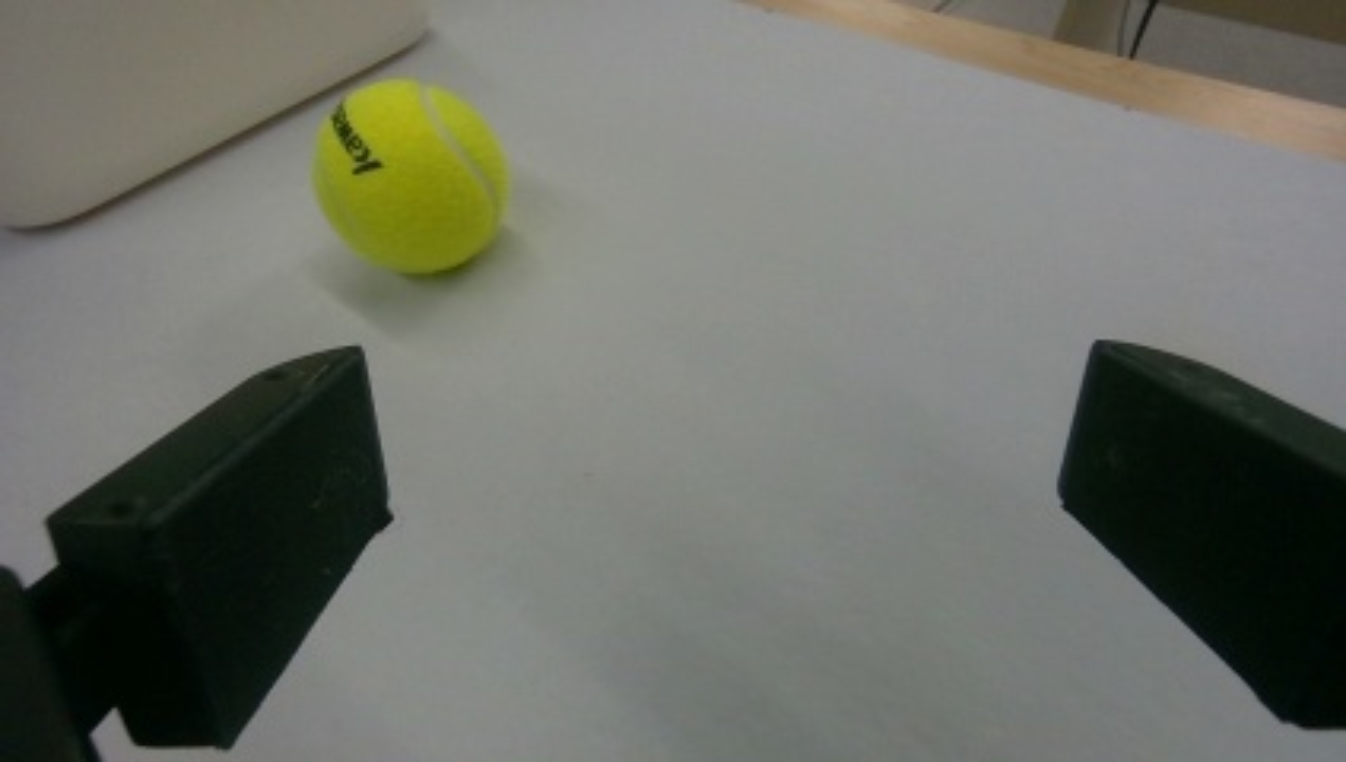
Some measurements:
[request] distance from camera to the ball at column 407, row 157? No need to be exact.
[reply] ~22 cm
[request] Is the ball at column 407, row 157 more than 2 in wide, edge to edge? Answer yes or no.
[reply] yes
